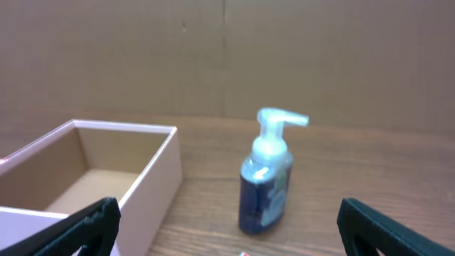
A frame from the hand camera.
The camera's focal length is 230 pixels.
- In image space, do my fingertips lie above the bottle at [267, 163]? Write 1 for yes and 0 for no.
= 0
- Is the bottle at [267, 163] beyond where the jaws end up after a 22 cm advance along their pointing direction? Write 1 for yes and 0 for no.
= 0
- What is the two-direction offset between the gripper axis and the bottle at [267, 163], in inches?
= right by 1.9 / down by 3.1
